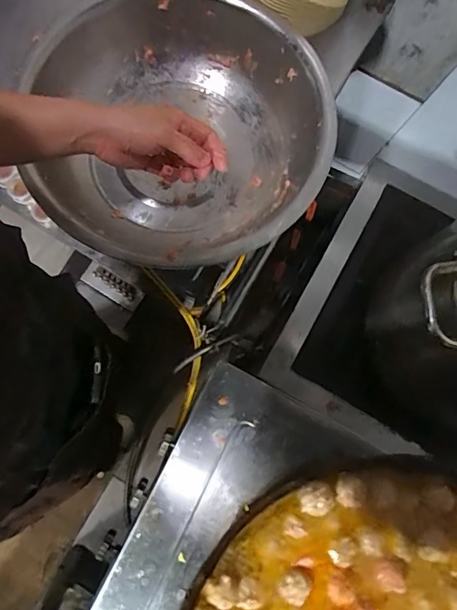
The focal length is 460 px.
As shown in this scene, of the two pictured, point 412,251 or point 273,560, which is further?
point 412,251

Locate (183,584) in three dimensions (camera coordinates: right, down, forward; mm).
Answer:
(-61, 354, 611)

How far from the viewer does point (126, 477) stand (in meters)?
1.208

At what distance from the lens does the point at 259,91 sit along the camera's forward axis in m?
0.616

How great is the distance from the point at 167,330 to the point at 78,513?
0.524 m

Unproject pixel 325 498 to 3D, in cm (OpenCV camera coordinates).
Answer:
(9.4, 19.1, 48.8)

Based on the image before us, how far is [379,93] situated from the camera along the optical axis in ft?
2.947

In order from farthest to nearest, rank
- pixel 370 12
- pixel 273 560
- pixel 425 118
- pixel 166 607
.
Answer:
pixel 425 118 → pixel 370 12 → pixel 166 607 → pixel 273 560

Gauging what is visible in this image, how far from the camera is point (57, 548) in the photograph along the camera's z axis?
3.917 feet

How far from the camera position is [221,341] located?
3.345 feet

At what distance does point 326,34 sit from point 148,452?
102.7 cm

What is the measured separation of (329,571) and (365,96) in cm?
82.8

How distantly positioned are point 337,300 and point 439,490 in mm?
530

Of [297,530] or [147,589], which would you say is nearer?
[297,530]

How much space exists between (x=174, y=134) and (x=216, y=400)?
1.286 ft

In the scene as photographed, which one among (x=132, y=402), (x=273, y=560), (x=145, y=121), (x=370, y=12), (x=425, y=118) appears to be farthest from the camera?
(x=132, y=402)

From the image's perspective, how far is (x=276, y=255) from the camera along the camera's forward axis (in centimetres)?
108.4

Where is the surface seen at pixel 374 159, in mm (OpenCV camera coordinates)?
(332, -337, 1060)

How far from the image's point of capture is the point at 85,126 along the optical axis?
39.4cm

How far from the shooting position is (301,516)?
499 mm

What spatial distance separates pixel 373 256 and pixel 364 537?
60.8 cm

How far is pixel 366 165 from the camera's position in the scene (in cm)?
108.5

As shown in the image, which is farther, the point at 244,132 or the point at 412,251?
the point at 412,251
